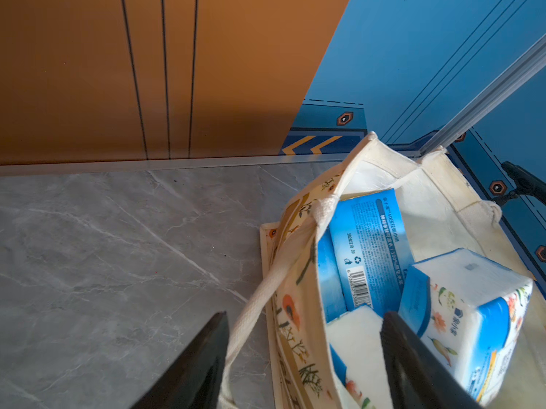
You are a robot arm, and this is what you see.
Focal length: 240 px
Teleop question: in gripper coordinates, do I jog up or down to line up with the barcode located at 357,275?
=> down
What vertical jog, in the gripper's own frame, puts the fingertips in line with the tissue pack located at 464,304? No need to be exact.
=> down: 8 cm
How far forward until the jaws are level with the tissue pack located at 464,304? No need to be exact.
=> 7 cm
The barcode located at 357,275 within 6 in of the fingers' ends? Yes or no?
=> no
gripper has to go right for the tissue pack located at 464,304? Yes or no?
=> yes
